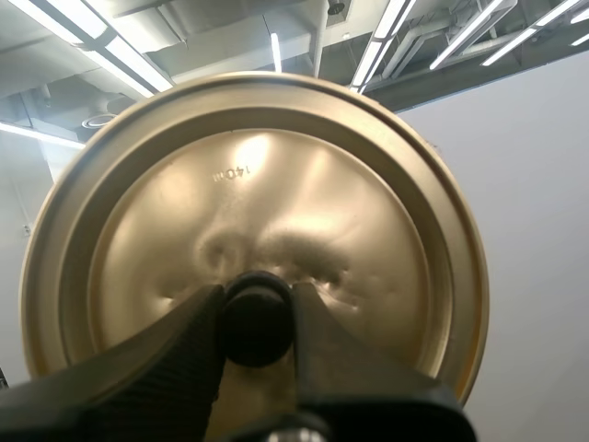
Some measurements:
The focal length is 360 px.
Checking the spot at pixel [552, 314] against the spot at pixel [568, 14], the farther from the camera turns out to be the spot at pixel [568, 14].
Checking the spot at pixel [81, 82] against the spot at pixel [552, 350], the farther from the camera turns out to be the spot at pixel [81, 82].
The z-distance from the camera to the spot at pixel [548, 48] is 4.39 meters.
